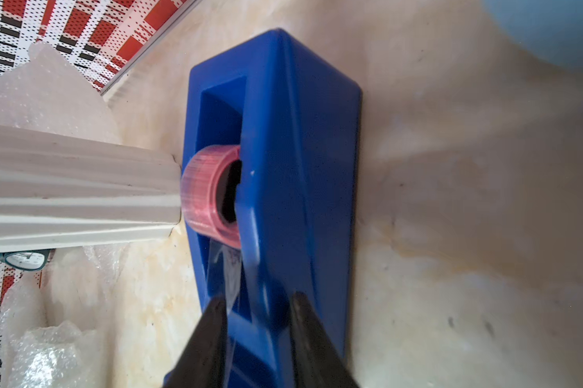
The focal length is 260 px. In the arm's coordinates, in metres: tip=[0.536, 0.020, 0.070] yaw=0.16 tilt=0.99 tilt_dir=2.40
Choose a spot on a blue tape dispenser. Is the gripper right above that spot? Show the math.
Blue tape dispenser: at (283, 140)
Going straight down, the gripper lands at: (255, 318)
Gap right in the picture ≈ 0.018 m
Gap up in the picture ≈ 0.058 m
Picture right, in the arm's axes = (cos(yaw), sin(yaw)) = (cos(0.16), sin(0.16)) = (0.987, 0.159)
Picture up, in the arm's axes = (-sin(yaw), cos(yaw)) = (-0.159, 0.987)
Move = gap right * picture right + gap up * picture up = 0.018 * (0.987, 0.159) + 0.058 * (-0.159, 0.987) = (0.009, 0.060) m
New position = tip + move = (0.536, 0.020) + (0.009, 0.060) = (0.545, 0.080) m
Length of the move = sqrt(0.009^2 + 0.060^2) = 0.061 m
Lined up (within 0.02 m)? 0.061 >= 0.02, so no
